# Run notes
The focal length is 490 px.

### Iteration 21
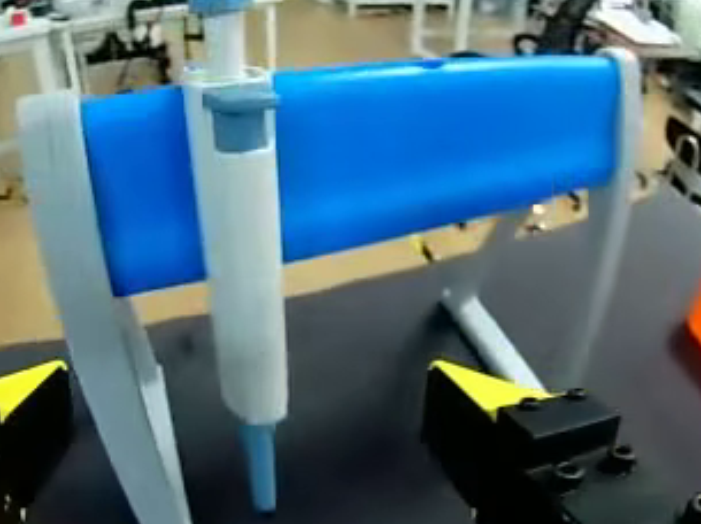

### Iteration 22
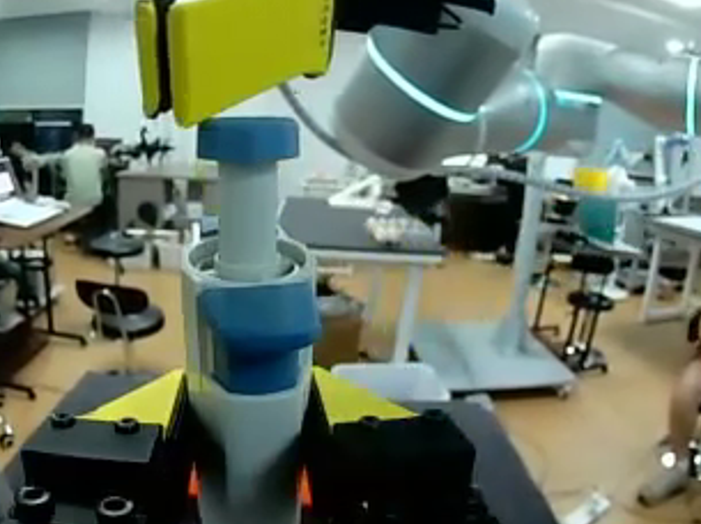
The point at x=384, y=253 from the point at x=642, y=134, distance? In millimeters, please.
Straight line: 5495mm.

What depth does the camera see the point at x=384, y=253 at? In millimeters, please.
Approximately 1834mm.

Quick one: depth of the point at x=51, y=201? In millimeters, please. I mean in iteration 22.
Looks like 2085mm.

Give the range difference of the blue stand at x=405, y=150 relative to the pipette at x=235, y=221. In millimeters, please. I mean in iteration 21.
Looks like 49mm.

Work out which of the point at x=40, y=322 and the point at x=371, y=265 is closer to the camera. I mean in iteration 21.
I'd say the point at x=40, y=322.

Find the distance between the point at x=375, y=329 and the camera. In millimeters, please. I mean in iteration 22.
Estimated at 2994mm.

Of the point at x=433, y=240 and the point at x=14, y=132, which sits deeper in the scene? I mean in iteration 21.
The point at x=14, y=132 is the more distant one.

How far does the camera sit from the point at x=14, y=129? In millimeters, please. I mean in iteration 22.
Roughly 4475mm from the viewpoint.

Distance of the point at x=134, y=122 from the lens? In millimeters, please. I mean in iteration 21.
I'd estimate 139mm.

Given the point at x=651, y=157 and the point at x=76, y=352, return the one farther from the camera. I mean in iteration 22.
the point at x=651, y=157

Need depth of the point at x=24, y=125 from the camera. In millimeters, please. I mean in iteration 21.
It's about 117mm away.

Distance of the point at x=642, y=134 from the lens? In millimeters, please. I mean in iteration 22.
Estimated at 5498mm.

